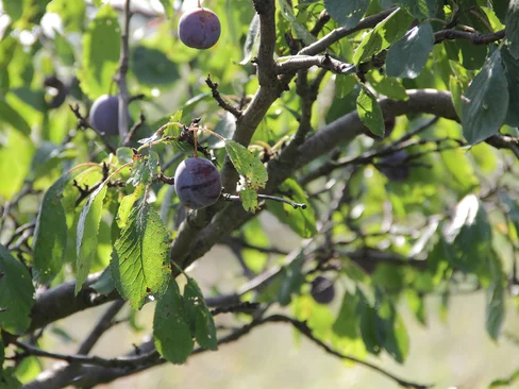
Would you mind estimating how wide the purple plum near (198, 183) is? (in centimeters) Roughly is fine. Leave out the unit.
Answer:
3
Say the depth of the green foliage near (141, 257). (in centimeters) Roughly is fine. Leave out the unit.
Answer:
64
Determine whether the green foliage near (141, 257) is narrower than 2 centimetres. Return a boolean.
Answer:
false
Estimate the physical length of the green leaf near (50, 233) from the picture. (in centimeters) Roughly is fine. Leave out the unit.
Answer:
7
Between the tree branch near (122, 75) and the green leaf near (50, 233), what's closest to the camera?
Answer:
green leaf
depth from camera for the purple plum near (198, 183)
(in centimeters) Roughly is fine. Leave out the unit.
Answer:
63
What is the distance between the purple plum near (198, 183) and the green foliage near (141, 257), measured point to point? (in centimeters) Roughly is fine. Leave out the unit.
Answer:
5
